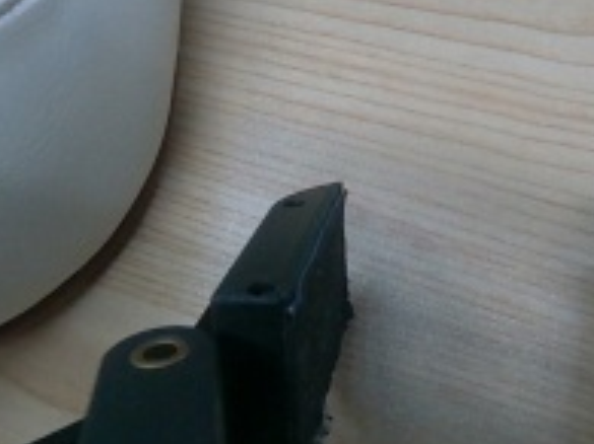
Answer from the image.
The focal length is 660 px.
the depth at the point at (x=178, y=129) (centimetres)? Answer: 13.7 centimeters
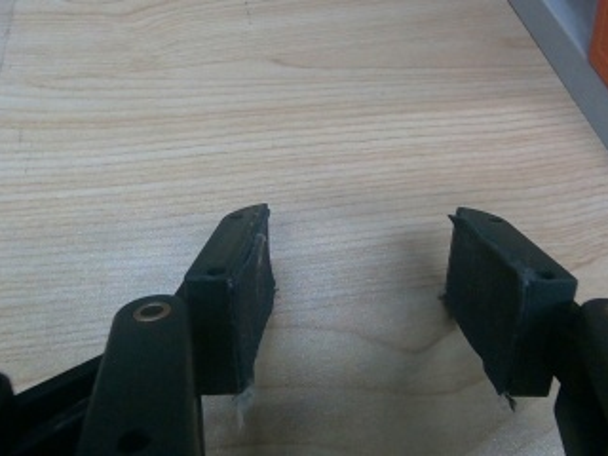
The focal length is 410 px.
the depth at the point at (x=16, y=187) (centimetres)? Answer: 12.6 centimeters
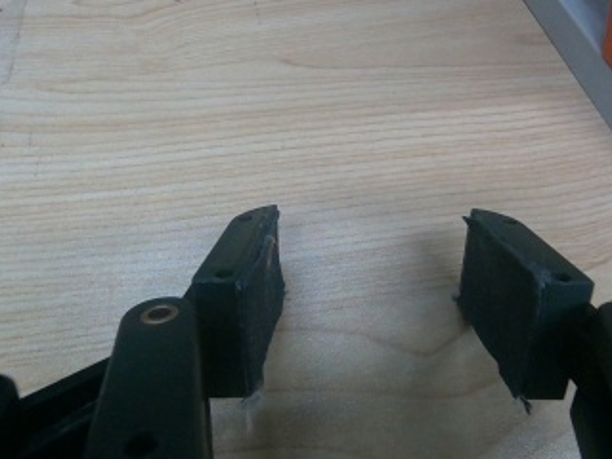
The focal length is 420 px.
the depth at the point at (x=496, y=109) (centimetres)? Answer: 13.8 centimeters
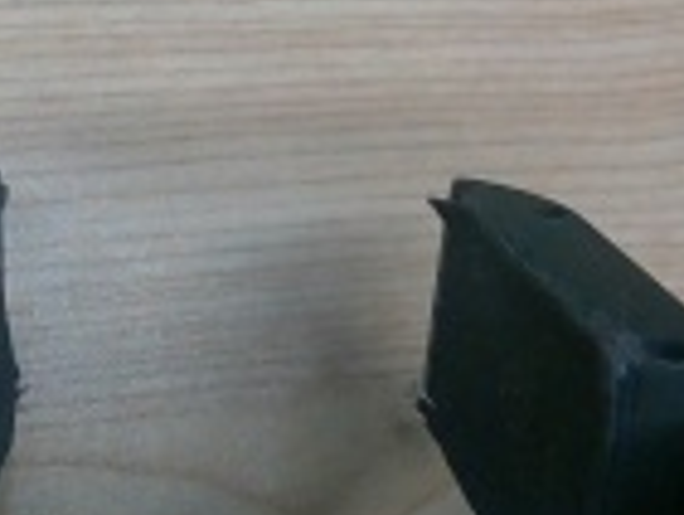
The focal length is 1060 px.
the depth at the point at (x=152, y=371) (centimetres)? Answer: 11.1 centimeters
